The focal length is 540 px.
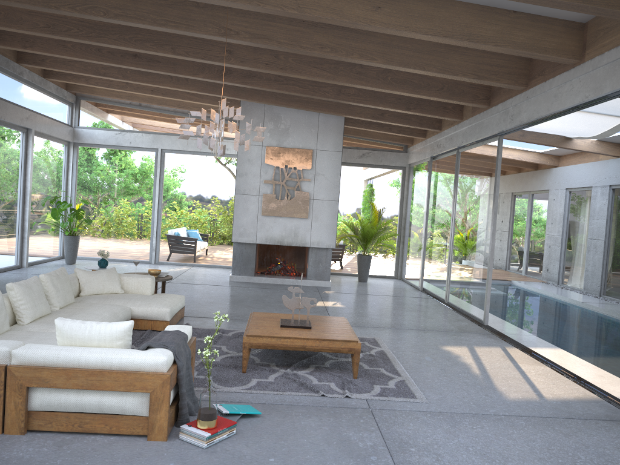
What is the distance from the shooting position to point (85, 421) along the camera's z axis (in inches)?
130

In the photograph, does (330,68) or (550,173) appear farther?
(550,173)

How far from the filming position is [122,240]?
41.1 ft

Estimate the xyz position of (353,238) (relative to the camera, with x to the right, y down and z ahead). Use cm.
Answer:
(100, 13, 1227)

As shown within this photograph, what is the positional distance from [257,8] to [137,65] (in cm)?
404

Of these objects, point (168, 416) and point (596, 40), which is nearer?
point (168, 416)

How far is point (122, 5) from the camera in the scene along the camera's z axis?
6209 millimetres

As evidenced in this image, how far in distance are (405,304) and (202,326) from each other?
156 inches

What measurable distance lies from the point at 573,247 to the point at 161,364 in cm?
1241

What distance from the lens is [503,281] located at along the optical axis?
14206mm

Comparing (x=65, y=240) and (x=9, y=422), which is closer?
(x=9, y=422)

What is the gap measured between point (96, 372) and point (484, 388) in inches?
129

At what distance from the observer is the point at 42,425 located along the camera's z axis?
3.29m

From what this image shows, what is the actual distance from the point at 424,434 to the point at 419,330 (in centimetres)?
345

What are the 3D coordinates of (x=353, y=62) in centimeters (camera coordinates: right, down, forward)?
(53, -206, 648)

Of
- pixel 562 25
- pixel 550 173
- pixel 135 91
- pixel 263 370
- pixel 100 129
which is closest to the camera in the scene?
pixel 263 370

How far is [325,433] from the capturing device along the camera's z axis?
11.7 feet

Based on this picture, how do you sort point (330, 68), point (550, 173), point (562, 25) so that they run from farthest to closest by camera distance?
point (550, 173)
point (330, 68)
point (562, 25)

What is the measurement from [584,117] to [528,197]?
643cm

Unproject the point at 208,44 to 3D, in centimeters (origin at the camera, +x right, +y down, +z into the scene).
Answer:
(-140, -260, 743)

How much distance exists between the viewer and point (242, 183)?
10469 millimetres

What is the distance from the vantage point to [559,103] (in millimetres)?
5740

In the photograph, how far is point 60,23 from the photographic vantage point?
7319mm
